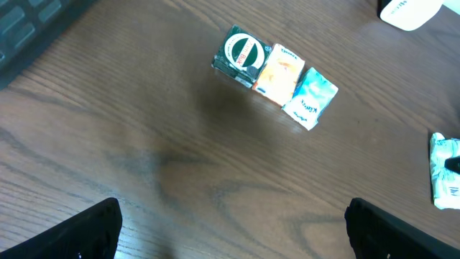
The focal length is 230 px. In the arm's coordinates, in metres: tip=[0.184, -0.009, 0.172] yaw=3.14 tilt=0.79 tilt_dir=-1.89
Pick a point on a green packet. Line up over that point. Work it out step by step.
Green packet: at (240, 57)
Spot straight below the gripper: (182, 203)
Error right in the image ≈ 0.060 m
Error up in the image ≈ 0.182 m
Image right, in the arm's axes = (cos(yaw), sin(yaw)) = (cos(3.14), sin(3.14)) = (-1.000, 0.002)
Image up, in the arm's axes = (-sin(yaw), cos(yaw)) = (-0.002, -1.000)
Move = error right × image right + error up × image up = 0.060 × (-1.000, 0.002) + 0.182 × (-0.002, -1.000) = (-0.060, -0.182) m
Target = tip + move = (0.184, -0.009) + (-0.060, -0.182) = (0.124, -0.191) m
Length of the move = √((-0.060)² + (-0.182)²) = 0.192 m
Already lined up (within 0.02 m)? 0.192 ≥ 0.02, so no
